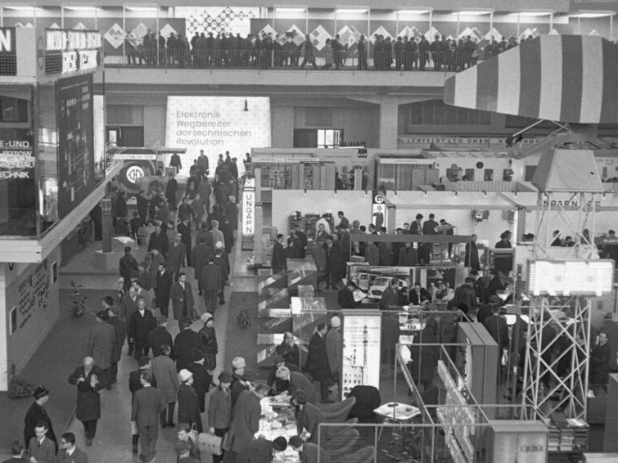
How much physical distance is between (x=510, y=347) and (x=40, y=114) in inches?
344

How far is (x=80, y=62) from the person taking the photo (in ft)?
59.9

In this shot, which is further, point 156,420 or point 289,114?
point 289,114

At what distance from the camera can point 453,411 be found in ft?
43.3

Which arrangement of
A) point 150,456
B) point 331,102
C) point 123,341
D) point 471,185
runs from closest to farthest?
point 150,456, point 123,341, point 471,185, point 331,102

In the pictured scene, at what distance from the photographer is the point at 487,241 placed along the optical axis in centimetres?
2477

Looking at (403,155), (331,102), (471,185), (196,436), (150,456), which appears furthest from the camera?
(331,102)

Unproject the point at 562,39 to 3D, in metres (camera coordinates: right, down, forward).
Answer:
(3.28, -2.48, 12.70)

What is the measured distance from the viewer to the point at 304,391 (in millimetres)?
14027

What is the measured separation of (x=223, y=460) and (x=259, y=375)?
3.90 m

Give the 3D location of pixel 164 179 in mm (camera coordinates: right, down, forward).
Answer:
(-4797, -1731, 32299)

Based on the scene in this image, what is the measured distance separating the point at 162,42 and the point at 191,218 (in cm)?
1266

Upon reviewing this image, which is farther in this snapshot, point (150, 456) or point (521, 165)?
point (521, 165)

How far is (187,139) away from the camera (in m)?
40.8

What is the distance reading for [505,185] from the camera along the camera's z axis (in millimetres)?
26346

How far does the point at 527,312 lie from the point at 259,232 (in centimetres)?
889

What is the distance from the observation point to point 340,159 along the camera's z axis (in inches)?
1244

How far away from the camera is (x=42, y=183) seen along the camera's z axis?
15.3 m

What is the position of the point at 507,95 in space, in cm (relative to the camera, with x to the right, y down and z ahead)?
(262, -180, 1298)

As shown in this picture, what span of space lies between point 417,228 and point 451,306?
486cm

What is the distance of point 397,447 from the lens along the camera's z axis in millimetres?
13510

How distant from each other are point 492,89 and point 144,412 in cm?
633
